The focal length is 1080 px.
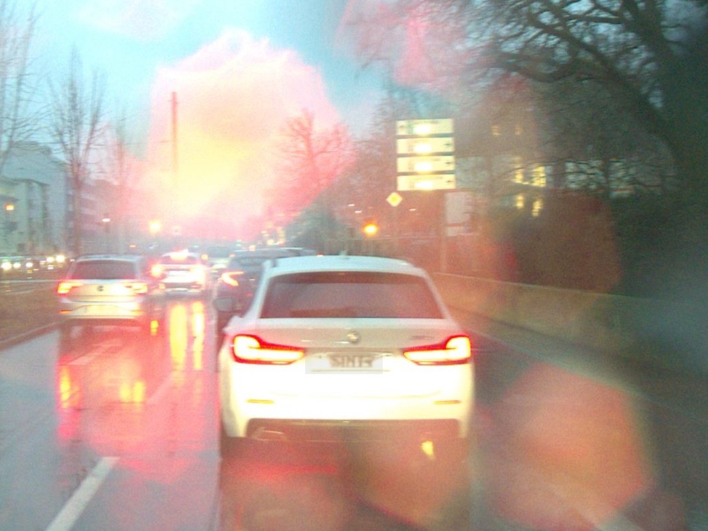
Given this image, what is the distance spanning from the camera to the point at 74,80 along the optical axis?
3246 cm

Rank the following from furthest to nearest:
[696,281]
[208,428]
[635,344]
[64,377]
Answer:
[64,377], [696,281], [635,344], [208,428]

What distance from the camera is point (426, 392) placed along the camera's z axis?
721cm

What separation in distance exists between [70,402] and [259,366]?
12503mm

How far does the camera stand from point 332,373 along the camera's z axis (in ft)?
23.5

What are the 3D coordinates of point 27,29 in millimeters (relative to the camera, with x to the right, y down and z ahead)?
(-7078, -4870, 22830)

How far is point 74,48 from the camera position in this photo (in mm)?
32419

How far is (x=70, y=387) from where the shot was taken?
1879 cm

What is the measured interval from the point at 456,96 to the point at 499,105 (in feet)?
4.53

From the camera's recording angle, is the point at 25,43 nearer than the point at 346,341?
No

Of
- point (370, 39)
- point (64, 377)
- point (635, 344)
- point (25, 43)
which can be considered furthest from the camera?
point (370, 39)

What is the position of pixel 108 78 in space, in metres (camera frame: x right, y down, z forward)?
(-7.48, -5.44, 32.43)

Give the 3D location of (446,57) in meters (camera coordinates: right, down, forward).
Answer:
(2.48, -5.33, 29.29)

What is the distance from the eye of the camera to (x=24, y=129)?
22.4 meters

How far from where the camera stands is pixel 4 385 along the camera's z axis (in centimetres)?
1138

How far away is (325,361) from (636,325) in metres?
8.42

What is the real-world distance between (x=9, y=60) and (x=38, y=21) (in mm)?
1218

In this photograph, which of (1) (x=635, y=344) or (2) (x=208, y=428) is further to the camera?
(1) (x=635, y=344)

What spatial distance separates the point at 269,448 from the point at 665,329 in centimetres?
787

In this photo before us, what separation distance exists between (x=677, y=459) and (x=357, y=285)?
720 cm

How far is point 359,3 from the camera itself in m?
34.2

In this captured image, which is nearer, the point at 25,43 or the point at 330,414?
the point at 330,414

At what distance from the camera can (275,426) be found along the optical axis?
23.4ft
